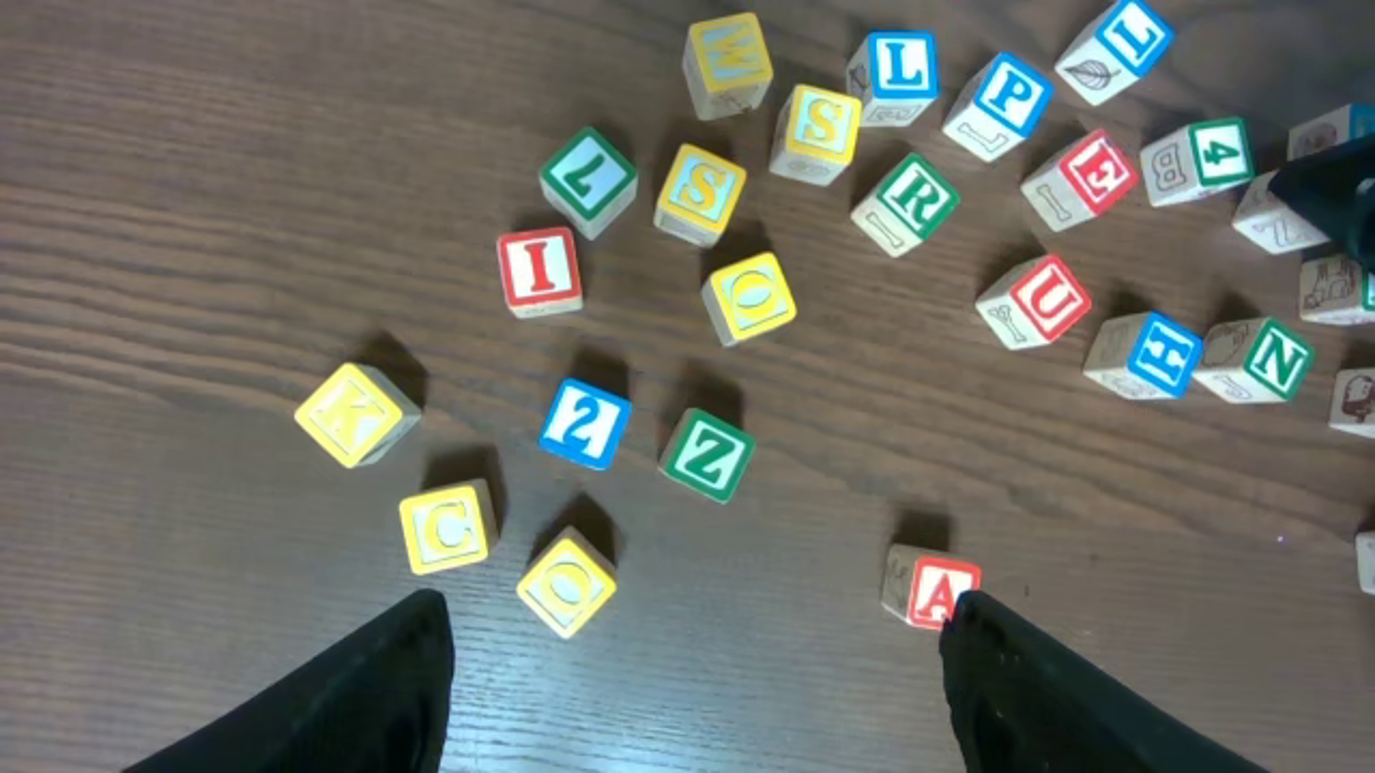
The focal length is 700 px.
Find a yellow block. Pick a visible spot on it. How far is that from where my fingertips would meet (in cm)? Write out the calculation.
Where the fingertips would meet: at (685, 634), depth: about 9.5 cm
Yellow block: at (703, 183), depth: about 28.8 cm
Forward = object depth - fingertip depth = 28.8 - 9.5 = 19.3 cm
Right of the fingertips: about 0.5 cm
Down from the fingertips: about -11.8 cm
Total distance = sqrt(forward^2 + right^2 + down^2) = sqrt(19.3^2 + 0.5^2 + (-11.8)^2) = 22.6 cm
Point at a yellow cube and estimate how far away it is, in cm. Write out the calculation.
Position in the image: (566, 589)
Opposite edges: (538, 615), (596, 553)
Size in the image = sqrt((596 - 538)^2 + (615 - 553)^2) = 85 px
Actual size: about 3.3 cm
Distance from the camera = focal length * actual size / size in the image = 700 * 3.3 / 85 = 27.2 cm
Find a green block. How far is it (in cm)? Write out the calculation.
Position in the image: (710, 451)
Opposite edges: (674, 438), (743, 472)
Size in the image = sqrt((743 - 674)^2 + (472 - 438)^2) = 77 px
Actual size: about 3.2 cm
Distance from the camera = focal length * actual size / size in the image = 700 * 3.2 / 77 = 29.1 cm
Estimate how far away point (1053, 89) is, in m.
0.343
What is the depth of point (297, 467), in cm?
29.4
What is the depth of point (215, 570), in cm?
28.8
